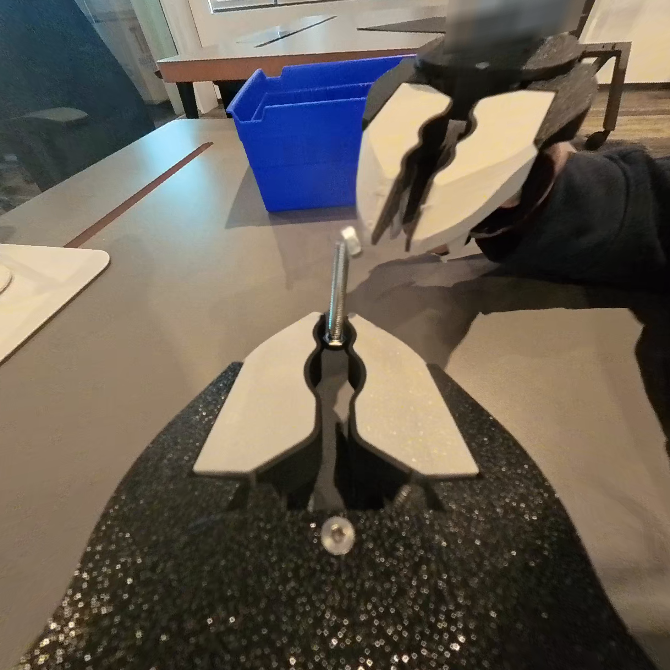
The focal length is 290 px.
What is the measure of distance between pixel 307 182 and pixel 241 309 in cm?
17.2

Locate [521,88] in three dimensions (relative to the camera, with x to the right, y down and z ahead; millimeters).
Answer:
(84, -111, 129)

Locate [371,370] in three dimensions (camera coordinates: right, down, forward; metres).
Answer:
(0.012, 0.012, 0.093)

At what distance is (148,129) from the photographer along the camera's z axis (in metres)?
1.032

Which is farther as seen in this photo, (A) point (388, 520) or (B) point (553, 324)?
(B) point (553, 324)

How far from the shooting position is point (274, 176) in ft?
1.019

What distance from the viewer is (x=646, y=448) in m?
0.153

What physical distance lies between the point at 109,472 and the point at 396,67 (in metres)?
0.272

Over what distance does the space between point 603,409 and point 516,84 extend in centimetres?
17.8

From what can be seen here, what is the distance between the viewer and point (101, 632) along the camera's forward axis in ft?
0.128

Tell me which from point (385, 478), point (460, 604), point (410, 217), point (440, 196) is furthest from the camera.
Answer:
point (410, 217)

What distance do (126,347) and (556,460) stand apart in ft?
0.967

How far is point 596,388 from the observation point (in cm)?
17.7

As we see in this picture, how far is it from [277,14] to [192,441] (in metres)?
4.362

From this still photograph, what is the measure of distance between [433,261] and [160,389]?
248 mm

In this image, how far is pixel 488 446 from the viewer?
0.226 ft

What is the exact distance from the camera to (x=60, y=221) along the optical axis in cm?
36.7

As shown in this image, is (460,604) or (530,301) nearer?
(460,604)

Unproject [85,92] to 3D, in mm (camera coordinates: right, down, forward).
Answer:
(-744, -721, 858)

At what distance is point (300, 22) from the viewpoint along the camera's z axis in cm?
102.6

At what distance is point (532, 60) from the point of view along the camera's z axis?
0.126 meters

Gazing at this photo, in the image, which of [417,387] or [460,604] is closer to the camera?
[460,604]

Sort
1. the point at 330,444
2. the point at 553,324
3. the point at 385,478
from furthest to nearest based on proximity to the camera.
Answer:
the point at 553,324 → the point at 330,444 → the point at 385,478
